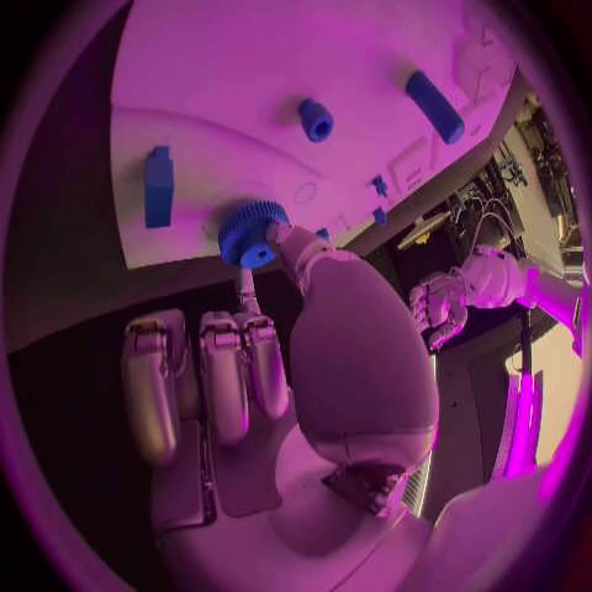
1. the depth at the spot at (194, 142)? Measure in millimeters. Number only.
60
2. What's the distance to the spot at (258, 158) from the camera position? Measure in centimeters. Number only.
9.0
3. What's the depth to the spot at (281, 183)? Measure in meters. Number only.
0.120
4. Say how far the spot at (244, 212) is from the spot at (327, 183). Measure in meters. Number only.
0.083
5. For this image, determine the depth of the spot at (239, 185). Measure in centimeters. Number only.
10.2
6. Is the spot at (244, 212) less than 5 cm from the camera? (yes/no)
no
